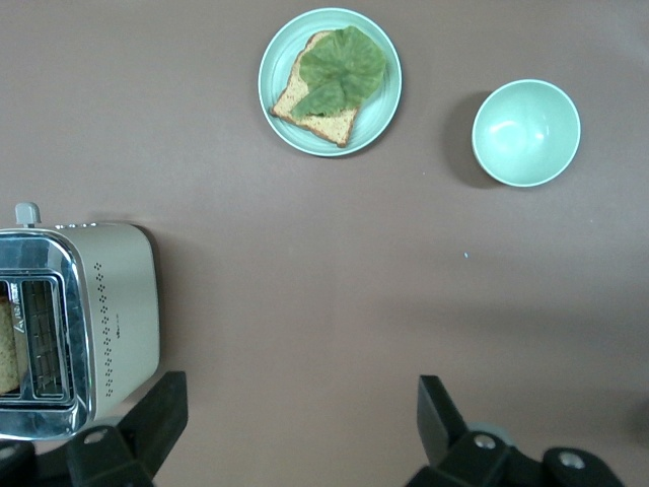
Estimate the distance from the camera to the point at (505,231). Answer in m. 0.567 m
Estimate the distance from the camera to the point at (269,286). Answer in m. 0.602 m
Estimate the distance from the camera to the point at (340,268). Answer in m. 0.591 m
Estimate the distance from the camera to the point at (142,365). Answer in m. 0.559 m
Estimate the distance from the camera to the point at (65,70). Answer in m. 0.589 m
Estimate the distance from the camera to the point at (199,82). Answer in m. 0.577 m
